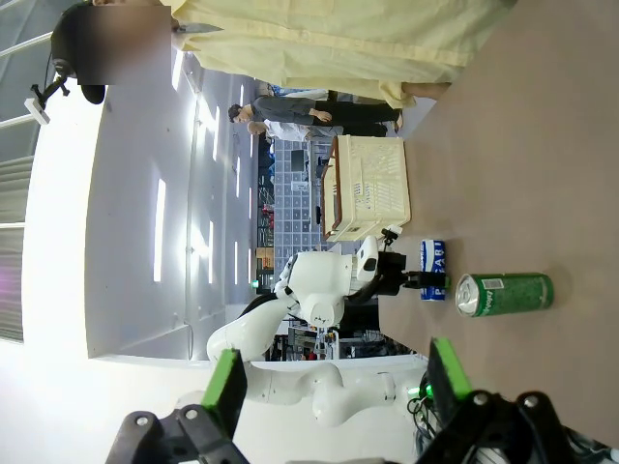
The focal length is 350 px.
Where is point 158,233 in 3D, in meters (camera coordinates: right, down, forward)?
(-1.303, -0.054, 2.732)

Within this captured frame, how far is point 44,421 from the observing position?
159.6 centimetres

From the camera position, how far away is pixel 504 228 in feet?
1.59

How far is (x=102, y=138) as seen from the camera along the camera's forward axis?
6.399 ft

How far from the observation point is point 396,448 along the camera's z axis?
5.351ft

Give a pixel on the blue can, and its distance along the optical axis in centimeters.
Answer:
(432, 253), 70.1 centimeters

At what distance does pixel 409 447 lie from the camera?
5.356ft

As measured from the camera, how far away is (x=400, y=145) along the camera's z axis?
92.3cm

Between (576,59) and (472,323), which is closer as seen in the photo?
(576,59)

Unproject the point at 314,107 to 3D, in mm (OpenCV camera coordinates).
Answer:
(3, -1040, 2632)

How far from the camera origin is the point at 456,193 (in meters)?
0.65

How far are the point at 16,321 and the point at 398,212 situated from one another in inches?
110.65

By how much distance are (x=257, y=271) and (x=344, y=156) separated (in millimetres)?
4119

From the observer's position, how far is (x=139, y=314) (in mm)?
2406

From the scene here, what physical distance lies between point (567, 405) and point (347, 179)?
0.71 m

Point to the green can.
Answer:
(503, 292)

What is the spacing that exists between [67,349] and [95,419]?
1.499ft

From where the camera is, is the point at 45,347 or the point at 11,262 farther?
the point at 11,262

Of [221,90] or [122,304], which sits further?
[221,90]
